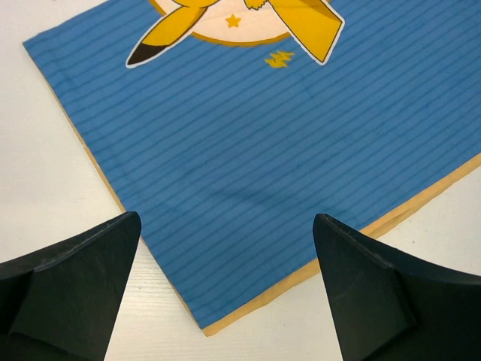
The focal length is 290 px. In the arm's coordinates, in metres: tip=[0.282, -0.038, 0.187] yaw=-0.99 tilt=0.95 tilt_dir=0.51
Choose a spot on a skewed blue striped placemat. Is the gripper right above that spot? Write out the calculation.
Skewed blue striped placemat: at (247, 135)
Spot straight below the gripper: (215, 210)
Gap right in the image ≈ 0.034 m
Gap up in the image ≈ 0.082 m
Image right, in the arm's axes = (cos(yaw), sin(yaw)) = (cos(-0.99), sin(-0.99)) = (0.549, -0.836)
Image up, in the arm's axes = (-sin(yaw), cos(yaw)) = (0.836, 0.549)
Move = gap right × image right + gap up × image up = 0.034 × (0.549, -0.836) + 0.082 × (0.836, 0.549) = (0.087, 0.017) m
Target = tip + move = (0.282, -0.038) + (0.087, 0.017) = (0.369, -0.021) m
Length of the move = √(0.087² + 0.017²) = 0.089 m
Lined up (within 0.02 m)? 0.089 ≥ 0.02, so no
